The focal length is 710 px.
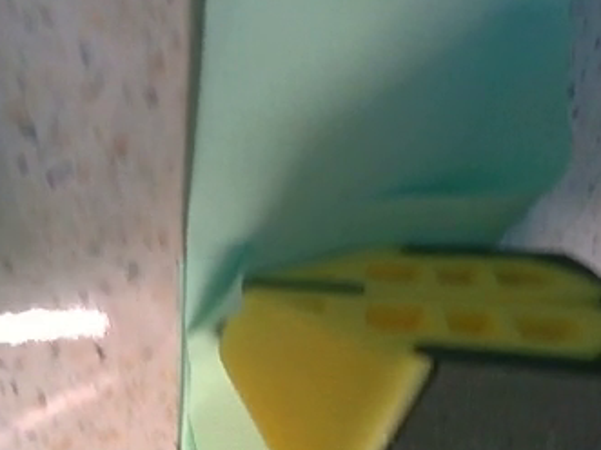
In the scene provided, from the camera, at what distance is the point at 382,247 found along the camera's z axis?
15.2cm

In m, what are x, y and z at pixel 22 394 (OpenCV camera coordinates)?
(-0.045, 0.027, 0.109)

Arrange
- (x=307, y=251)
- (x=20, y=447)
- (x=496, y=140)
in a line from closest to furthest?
1. (x=20, y=447)
2. (x=307, y=251)
3. (x=496, y=140)

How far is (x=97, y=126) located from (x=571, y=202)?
0.148m

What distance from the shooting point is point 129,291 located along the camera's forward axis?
115 mm

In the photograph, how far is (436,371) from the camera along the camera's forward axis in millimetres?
102

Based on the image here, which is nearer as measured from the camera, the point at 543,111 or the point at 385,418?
the point at 385,418

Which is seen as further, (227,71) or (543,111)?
(543,111)

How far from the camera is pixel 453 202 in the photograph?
6.26 inches

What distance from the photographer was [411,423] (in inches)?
4.12

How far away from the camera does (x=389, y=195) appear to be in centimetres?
15.0

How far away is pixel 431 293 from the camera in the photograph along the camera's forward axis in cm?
12.7

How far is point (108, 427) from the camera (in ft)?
0.408

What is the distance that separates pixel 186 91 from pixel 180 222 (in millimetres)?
22

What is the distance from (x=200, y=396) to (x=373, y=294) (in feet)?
0.133

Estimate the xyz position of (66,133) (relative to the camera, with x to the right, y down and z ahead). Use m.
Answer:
(-0.033, -0.013, 0.097)

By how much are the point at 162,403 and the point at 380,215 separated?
0.193 feet

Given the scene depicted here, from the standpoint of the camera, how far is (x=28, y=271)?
101 mm

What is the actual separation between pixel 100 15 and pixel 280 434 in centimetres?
7.2

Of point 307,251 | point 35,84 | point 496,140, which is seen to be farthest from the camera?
point 496,140

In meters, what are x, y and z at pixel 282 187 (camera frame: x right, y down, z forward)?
(-0.003, -0.007, 0.129)

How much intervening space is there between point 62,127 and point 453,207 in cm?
9.2

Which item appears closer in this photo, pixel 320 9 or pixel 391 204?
pixel 320 9
